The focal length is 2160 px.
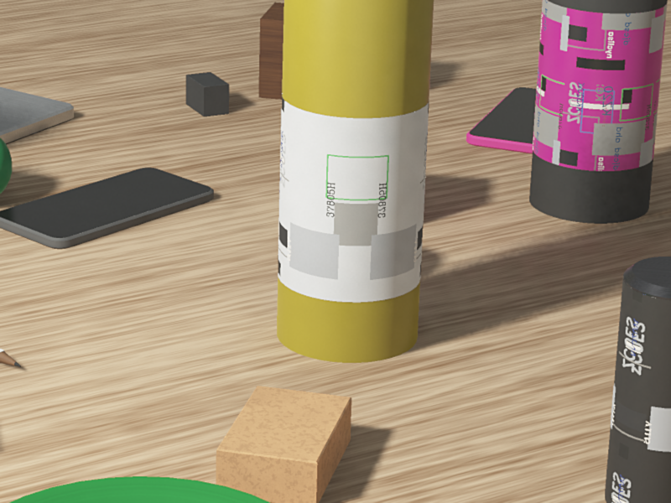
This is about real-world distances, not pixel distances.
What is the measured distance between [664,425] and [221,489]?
0.746ft

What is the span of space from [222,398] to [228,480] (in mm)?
124

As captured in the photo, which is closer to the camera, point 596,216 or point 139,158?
point 596,216

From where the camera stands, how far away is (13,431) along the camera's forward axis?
120.3 centimetres

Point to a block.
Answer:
(207, 94)

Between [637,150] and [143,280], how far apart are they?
0.37 m

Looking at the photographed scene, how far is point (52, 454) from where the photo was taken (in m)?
1.18

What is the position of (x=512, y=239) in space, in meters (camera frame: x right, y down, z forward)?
(0.124, -0.009, 1.512)

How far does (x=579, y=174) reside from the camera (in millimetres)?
1536

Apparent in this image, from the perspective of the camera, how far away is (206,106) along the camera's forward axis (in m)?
1.75

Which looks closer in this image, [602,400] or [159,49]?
[602,400]

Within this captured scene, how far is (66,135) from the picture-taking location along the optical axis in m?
1.70

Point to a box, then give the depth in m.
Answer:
(285, 444), 1.136 m

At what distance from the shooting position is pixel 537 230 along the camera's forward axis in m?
1.53

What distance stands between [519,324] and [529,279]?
78 mm

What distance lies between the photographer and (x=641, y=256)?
58.63 inches

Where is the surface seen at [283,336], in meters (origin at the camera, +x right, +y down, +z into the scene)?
(-0.032, 0.052, 1.324)

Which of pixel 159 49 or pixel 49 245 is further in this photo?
pixel 159 49

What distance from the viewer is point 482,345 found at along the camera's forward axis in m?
1.33
